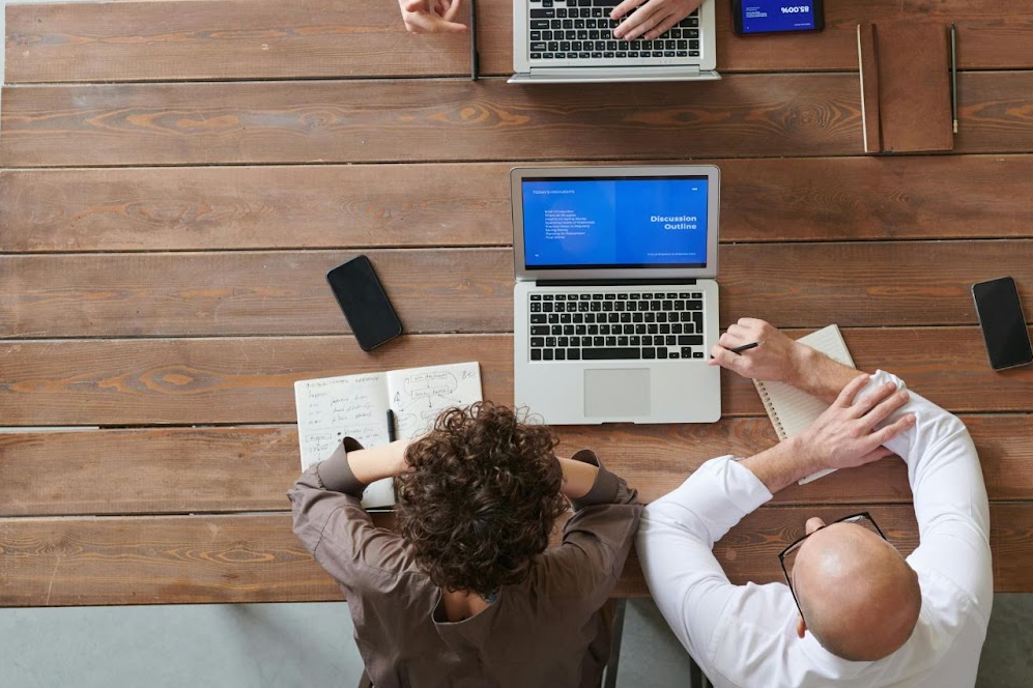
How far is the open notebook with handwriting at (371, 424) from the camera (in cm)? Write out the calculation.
Edge pixels: (295, 399), (482, 399)
True size parallel to the image plane ≈ 33.8 cm
Apparent size = 482 − 295 = 187 px
Focal length ≈ 1000 px
Depth = focal length × true size ÷ apparent size = 1000 × 33.8 ÷ 187 = 180.7 cm
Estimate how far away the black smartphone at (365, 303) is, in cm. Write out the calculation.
Edge pixels: (344, 262), (385, 344)
True size parallel to the image plane ≈ 16.6 cm
Apparent size = √((385 − 344)² + (344 − 262)²) = 92 px
Depth = focal length × true size ÷ apparent size = 1000 × 16.6 ÷ 92 = 180.4 cm
